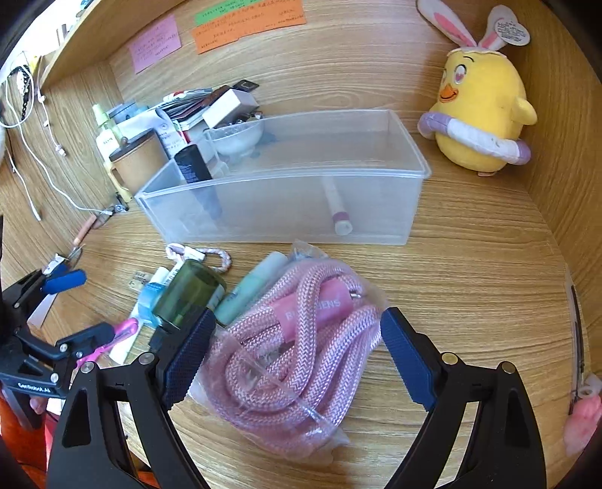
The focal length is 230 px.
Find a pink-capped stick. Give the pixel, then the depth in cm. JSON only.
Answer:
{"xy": [339, 211], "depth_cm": 17.0}

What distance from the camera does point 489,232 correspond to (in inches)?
6.74

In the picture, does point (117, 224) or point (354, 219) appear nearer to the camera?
point (354, 219)

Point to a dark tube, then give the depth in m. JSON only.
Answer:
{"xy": [196, 166], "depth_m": 0.195}

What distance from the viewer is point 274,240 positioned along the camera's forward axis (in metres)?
0.212

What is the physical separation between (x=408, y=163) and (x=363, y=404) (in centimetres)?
18.4

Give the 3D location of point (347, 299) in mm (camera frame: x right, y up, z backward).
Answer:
(29, -28, -127)

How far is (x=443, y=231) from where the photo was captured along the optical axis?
0.611 ft

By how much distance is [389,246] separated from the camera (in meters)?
0.188

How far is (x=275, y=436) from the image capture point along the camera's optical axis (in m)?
0.083

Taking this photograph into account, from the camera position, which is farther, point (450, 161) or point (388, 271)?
point (450, 161)

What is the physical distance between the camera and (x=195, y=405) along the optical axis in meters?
0.124

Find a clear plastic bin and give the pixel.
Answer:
(286,211)

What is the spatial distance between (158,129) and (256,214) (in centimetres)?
29.2

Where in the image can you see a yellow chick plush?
(482, 109)

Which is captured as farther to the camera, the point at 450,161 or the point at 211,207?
the point at 450,161

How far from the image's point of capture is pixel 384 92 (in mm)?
298

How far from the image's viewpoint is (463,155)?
207 millimetres

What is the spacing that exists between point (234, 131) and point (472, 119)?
0.988 ft

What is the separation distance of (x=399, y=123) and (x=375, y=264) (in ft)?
0.472

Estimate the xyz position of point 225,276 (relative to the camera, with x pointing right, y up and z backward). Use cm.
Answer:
(-6.4, -2.4, -20.1)
